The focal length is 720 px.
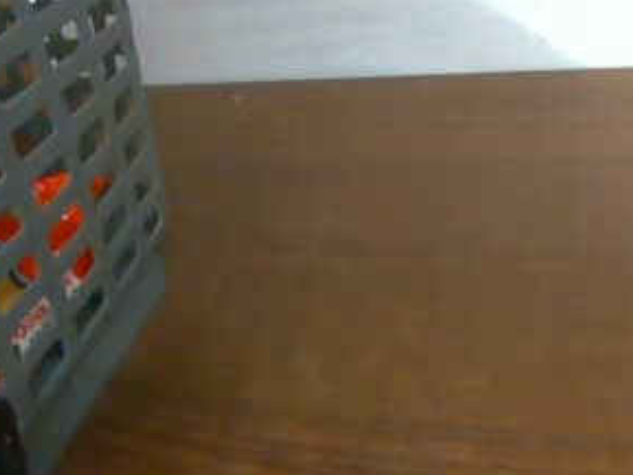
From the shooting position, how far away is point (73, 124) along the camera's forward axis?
315 millimetres

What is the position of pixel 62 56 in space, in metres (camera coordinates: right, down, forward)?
(-0.107, -0.077, 0.306)

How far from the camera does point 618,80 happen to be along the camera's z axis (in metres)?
0.55

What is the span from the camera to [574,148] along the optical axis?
1.568 ft

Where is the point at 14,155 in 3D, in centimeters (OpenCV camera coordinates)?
(-11.3, -3.2, 27.7)

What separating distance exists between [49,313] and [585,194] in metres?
0.31

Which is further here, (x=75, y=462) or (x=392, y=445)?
(x=75, y=462)

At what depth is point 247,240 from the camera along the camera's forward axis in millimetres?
463

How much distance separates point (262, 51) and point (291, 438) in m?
0.45

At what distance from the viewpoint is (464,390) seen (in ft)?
1.07

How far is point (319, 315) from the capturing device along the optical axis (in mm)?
387

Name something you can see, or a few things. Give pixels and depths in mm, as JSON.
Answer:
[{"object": "packets", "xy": [69, 229], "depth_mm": 320}]

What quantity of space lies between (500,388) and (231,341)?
14.2 centimetres

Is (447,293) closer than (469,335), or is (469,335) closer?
(469,335)

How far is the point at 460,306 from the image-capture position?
371 mm

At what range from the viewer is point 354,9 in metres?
0.62

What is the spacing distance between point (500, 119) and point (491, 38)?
0.10m
